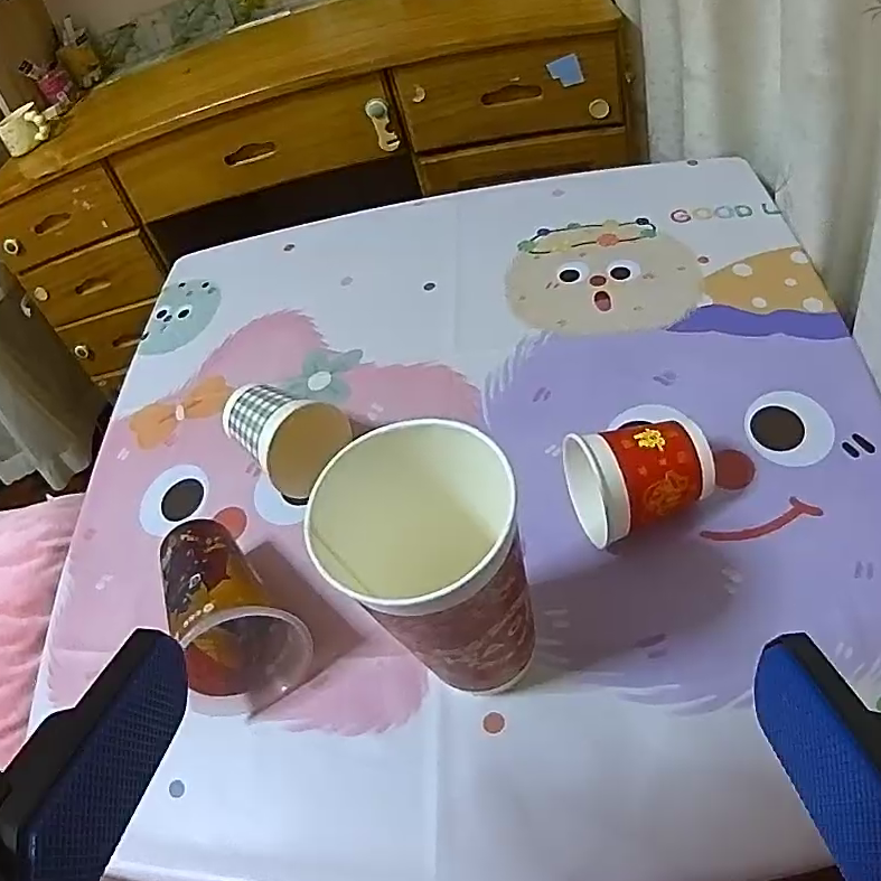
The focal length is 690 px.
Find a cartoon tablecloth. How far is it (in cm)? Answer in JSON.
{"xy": [555, 777], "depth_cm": 36.6}
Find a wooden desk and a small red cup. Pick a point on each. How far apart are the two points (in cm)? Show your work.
Wooden desk: at (331, 74), depth ≈ 94.8 cm
Small red cup: at (638, 477), depth ≈ 40.5 cm
Gap in the image plane ≈ 68.0 cm
Depth gap = 94.8 - 40.5 = 54.3 cm
Total distance = sqrt(gap in the image plane^2 + depth gap^2) = sqrt(68.0^2 + 54.3^2) = 87.0 cm
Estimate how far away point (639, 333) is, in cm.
56.3
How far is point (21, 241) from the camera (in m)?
1.12
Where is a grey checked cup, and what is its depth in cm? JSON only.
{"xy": [281, 424], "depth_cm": 47.5}
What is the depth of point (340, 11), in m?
1.19
